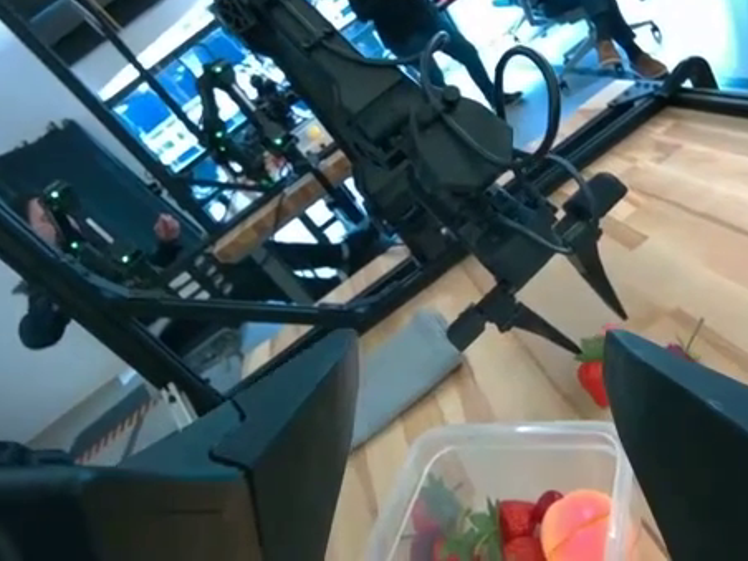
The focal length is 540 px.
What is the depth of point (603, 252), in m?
0.565
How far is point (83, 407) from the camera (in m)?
3.504
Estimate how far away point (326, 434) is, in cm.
8.2
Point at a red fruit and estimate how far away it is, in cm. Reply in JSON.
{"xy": [588, 369], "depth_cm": 41.5}
